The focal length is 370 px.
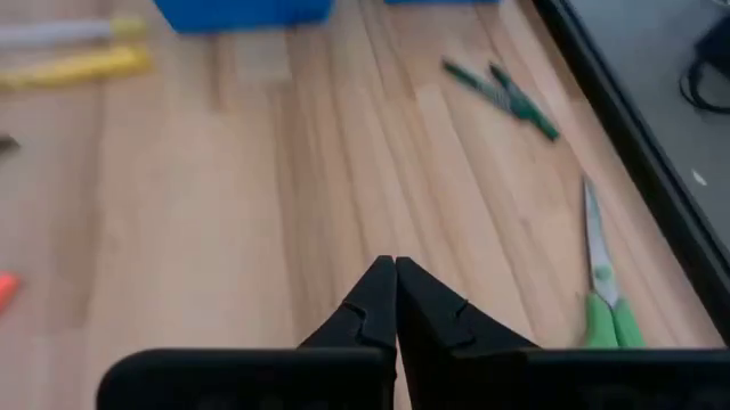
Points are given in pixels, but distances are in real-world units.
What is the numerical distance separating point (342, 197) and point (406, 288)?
6.64 inches

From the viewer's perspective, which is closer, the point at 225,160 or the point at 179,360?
the point at 179,360

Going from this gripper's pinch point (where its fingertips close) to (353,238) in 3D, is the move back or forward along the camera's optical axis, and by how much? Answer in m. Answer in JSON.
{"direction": "forward", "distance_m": 0.133}

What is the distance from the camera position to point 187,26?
290 mm

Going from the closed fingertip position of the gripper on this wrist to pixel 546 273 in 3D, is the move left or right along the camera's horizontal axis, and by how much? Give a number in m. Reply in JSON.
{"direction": "right", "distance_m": 0.114}

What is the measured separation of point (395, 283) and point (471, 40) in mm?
316

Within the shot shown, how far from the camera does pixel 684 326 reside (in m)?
0.24

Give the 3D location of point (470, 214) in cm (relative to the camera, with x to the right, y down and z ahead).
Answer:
(7.6, 0.4, 26.0)

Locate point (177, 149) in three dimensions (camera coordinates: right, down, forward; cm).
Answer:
(-12.7, -4.0, 25.3)

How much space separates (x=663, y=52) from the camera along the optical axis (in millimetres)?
1716

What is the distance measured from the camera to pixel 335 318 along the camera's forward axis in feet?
0.23

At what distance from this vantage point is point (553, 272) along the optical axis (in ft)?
0.82

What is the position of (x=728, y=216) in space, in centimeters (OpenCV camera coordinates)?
(135.5, 3.1, 136.0)

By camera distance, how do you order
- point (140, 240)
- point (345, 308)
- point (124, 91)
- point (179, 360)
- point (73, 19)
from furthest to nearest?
point (73, 19) → point (124, 91) → point (140, 240) → point (345, 308) → point (179, 360)

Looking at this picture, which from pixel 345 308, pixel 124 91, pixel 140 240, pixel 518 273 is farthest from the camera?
pixel 124 91

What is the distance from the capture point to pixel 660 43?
1.74 metres

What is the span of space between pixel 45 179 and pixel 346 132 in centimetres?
19.8

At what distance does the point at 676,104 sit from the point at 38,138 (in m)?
2.10

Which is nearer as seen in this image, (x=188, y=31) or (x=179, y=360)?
(x=179, y=360)

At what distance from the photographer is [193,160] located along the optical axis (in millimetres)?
251

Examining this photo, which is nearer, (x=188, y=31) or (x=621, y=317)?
(x=621, y=317)

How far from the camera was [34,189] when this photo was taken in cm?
22.9

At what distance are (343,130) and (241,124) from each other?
0.244 feet

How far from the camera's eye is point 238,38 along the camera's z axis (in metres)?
0.30

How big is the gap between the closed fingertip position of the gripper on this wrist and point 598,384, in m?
0.07

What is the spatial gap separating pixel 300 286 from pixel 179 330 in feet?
0.23

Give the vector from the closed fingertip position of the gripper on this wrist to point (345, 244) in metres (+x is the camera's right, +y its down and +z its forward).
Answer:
(-0.022, 0.005, 0.130)
